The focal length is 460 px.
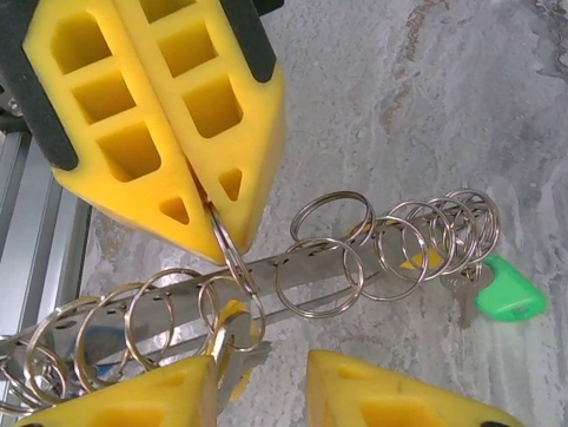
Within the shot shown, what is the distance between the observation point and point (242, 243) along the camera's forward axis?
0.098 metres

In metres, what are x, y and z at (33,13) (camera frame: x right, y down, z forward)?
(-0.049, -0.040, 0.086)

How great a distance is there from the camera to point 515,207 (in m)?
0.218

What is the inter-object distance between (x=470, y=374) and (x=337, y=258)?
84mm

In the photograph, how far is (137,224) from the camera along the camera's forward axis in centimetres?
9.4

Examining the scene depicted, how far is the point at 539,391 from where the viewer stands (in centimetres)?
18.1

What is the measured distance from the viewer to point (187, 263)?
22.7 cm

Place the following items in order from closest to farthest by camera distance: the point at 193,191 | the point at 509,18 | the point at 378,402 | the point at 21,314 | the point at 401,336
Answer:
1. the point at 378,402
2. the point at 193,191
3. the point at 401,336
4. the point at 21,314
5. the point at 509,18

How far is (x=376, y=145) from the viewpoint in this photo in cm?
24.5

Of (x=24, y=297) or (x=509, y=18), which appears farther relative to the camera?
(x=509, y=18)

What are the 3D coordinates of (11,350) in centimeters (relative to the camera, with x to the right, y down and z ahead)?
(-7.3, 3.7, 12.0)

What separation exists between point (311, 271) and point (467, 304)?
0.298ft

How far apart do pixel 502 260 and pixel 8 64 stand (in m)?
0.187

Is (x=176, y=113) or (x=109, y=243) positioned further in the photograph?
(x=109, y=243)

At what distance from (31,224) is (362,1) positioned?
24.8 centimetres

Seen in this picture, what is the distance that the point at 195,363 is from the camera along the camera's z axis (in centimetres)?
8.5

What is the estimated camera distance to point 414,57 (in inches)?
10.67
